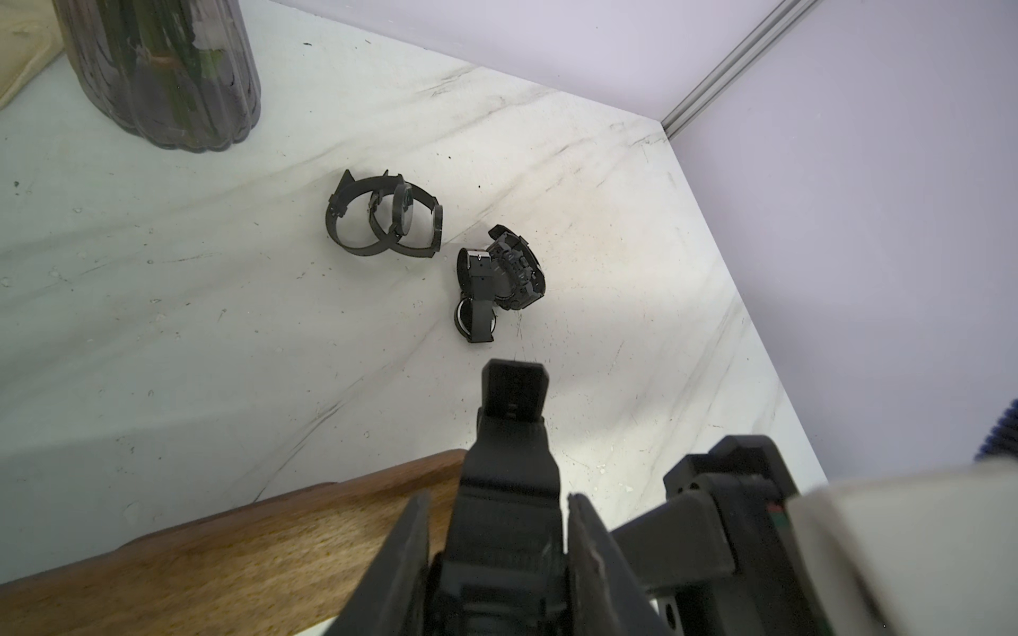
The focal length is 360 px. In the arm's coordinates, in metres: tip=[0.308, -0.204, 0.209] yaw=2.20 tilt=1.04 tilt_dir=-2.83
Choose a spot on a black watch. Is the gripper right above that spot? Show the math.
Black watch: at (509, 441)
Going straight down, the gripper lands at: (501, 515)
Gap right in the image ≈ 0.004 m
Gap up in the image ≈ 0.018 m
Image right, in the arm's axes = (cos(yaw), sin(yaw)) = (cos(2.20), sin(2.20)) = (-0.589, 0.808)
Image up, in the arm's axes = (-sin(yaw), cos(yaw)) = (-0.808, -0.589)
Move = gap right * image right + gap up * image up = 0.004 * (-0.589, 0.808) + 0.018 * (-0.808, -0.589) = (-0.017, -0.007) m
Target = tip + move = (0.308, -0.204) + (-0.017, -0.007) = (0.291, -0.211) m
Distance to move = sqrt((-0.017)^2 + (-0.007)^2) = 0.018 m
Lined up (within 0.02 m)? 0.018 < 0.02, so yes
